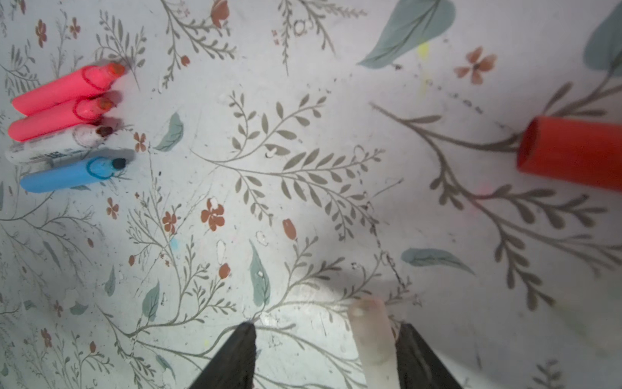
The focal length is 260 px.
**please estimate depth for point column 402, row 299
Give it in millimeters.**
About 100 millimeters.

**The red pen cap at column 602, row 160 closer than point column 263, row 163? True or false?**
True.

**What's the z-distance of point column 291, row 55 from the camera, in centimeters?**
About 11.0 centimeters.

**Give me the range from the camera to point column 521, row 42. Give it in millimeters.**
About 74 millimeters.

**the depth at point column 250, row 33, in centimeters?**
About 11.8 centimeters.

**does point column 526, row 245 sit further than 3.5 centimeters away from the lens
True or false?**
True.

